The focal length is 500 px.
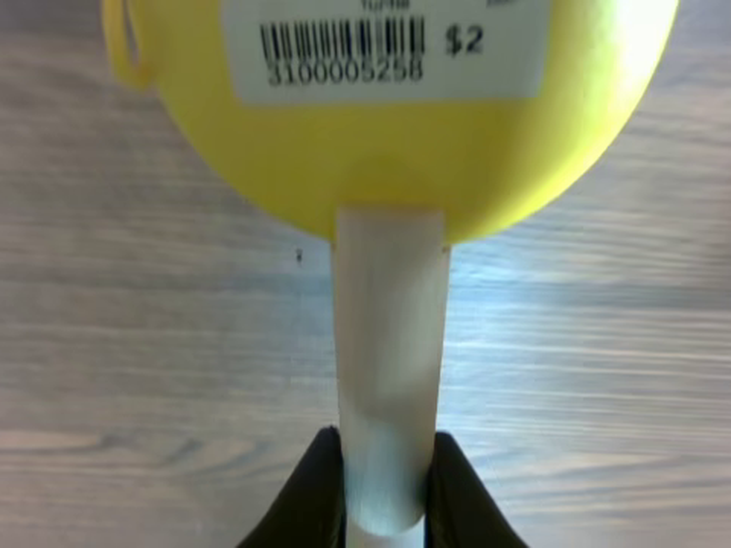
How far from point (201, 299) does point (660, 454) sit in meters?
0.200

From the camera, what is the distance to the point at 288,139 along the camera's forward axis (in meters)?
0.064

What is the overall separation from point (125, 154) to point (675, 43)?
14.7 cm

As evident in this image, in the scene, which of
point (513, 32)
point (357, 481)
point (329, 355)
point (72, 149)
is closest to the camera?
point (513, 32)

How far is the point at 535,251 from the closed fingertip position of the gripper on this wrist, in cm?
8.5

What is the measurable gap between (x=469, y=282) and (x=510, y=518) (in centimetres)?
15.3

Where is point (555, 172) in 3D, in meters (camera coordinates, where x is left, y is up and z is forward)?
(-0.024, 0.013, 0.061)

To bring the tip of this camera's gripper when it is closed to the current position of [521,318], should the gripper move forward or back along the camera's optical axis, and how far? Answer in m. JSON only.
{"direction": "forward", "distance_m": 0.073}

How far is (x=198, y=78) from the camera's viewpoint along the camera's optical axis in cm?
6.2

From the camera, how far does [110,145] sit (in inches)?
5.59

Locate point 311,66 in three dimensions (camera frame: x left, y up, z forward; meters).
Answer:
(0.006, 0.025, 0.059)

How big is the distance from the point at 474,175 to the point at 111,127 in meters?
0.117

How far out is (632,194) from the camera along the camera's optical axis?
138mm

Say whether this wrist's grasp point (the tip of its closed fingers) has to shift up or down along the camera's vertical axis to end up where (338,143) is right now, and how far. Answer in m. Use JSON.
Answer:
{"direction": "up", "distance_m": 0.050}

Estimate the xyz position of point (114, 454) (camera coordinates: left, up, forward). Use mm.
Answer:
(115, -83, 233)

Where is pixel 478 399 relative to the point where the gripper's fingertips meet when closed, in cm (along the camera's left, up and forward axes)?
(-4.1, -1.6, 9.9)

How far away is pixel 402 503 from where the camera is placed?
0.080 metres

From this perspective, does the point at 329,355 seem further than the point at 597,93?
Yes

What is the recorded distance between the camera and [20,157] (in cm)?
14.7

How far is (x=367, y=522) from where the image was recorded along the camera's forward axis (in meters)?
0.082

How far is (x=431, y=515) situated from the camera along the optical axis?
0.078 meters

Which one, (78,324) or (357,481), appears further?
(78,324)

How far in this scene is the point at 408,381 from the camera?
7.2cm

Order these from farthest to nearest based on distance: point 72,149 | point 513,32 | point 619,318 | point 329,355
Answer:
point 329,355
point 619,318
point 72,149
point 513,32

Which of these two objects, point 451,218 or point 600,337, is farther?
point 600,337

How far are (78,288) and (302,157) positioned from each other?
0.472 feet
